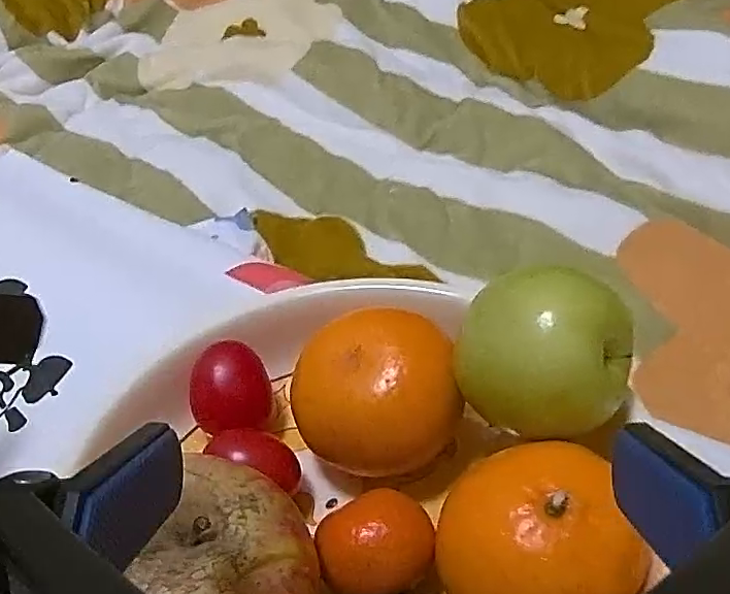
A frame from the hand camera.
Question: What's the distance to the spot at (623, 548) from the camera position?
Answer: 19.0 cm

Question: Is the spot at (666, 33) set back farther from the camera than the spot at (549, 343)?
Answer: Yes

Question: distance from camera to the spot at (663, 236)?
Answer: 58.4 cm

Question: Measure the straight-line distance from the spot at (549, 343) to the spot at (64, 0).
Answer: 104.9 cm

Question: What distance separates the spot at (64, 0) from the camera?
Answer: 102.1 cm

